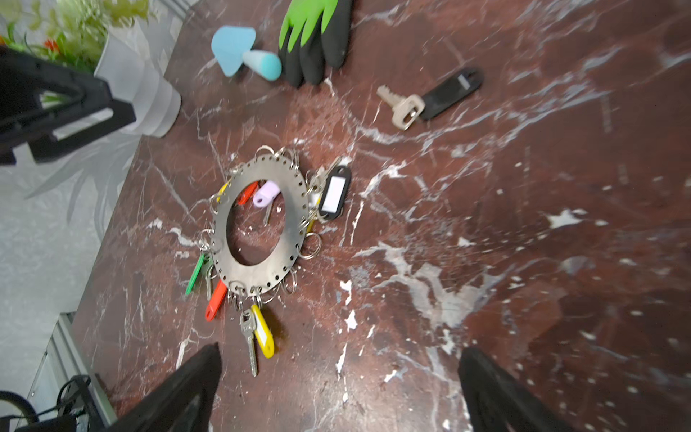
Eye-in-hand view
**Estimate the sideways and vertical offset of the black-and-white tag at pixel (333, 193) from the gripper's line of sight. A rough figure will do.**
To point right at the black-and-white tag at pixel (333, 193), I need to shift 0 cm to the left and 1 cm up.

**In the wrist cam view, is the black tag at pixel (430, 99) up or down from where the gripper points, and by how much? A rough figure will do.**
The up/down move of the end effector in its own frame that lines it up with the black tag at pixel (430, 99) is 8 cm up.

**How far must I translate sideways so my jaws align with the black tag at pixel (430, 99)? A rough figure will do.**
For the fingers to line up with the black tag at pixel (430, 99), the hand should shift 8 cm to the right.

**Is the black tag at pixel (430, 99) beyond where the jaws end up after a 20 cm advance along their pointing direction?**
no

**How far does the arm still need to advance before the fingertips are even with the black-and-white tag at pixel (333, 193)? A rough figure will do.**
Moving straight along its axis, the tool tip reaches the level of the black-and-white tag at pixel (333, 193) after 14 cm.

